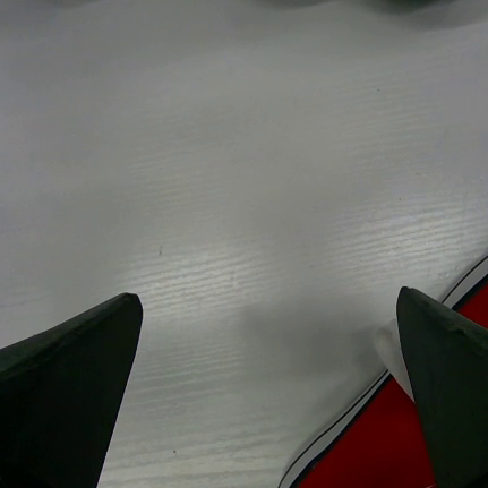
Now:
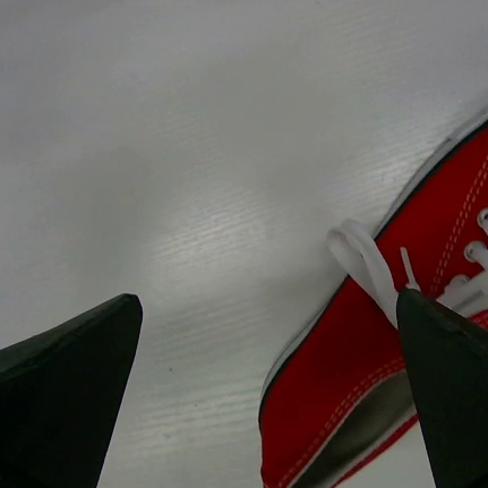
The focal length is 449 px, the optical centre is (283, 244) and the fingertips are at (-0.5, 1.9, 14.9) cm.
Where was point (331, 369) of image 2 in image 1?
[366, 481]
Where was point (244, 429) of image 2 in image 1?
out of view
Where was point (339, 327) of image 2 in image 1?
[377, 433]
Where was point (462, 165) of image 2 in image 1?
out of view
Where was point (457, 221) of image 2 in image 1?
out of view
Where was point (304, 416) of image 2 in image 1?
out of view
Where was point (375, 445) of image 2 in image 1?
out of view
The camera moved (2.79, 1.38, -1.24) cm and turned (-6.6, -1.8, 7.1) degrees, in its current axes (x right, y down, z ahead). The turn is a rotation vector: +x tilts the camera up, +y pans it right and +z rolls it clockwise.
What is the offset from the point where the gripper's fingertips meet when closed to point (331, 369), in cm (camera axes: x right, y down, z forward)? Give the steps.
In image 1: (366, 481)
Lens distortion: small
Without the rotation = (366, 481) rotated by (6.6, 1.8, -7.1) degrees = (400, 408)
Disparity in x = 400 − 331 = 69 px
Pixels from centre = 400 − 283 = 117 px
Depth = (focal length × move right − pixels from centre × move ahead) / disparity = (449 × 2.79 − 117 × (-1.24)) / 69 = (1252.71 − (-145.08)) / 69 = 1397.79 / 69 = 20.3 cm
Right of the camera = (x − centre x) × depth / focal length = (331 − 283) × 20.3 / 449 = 2.2 cm
Down from the camera = (y − centre y) × depth / focal length = (369 − 244) × 20.3 / 449 = 5.7 cm
From the fingertips = (right, down, depth) − fingertips = (2.2, 5.7, 20.3) − (-0.5, 1.9, 14.9) = (2.7, 3.8, 5.4) cm
Between the fingers? no
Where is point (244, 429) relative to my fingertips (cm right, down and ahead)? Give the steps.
In image 1: out of view, so can't triangulate
Estimated depth ≈ 25.0 cm
Right of the camera = (x − centre x) × depth / focal length = (244 − 283) × 25.0 / 449 = -2.2 cm
Down from the camera = (y − centre y) × depth / focal length = (429 − 244) × 25.0 / 449 = 10.3 cm
From the fingertips = (right, down, depth) − fingertips = (-2.2, 10.3, 25.0) − (-0.5, 1.9, 14.9) = (-1.7, 8.4, 10.1) cm
Between the fingers? no
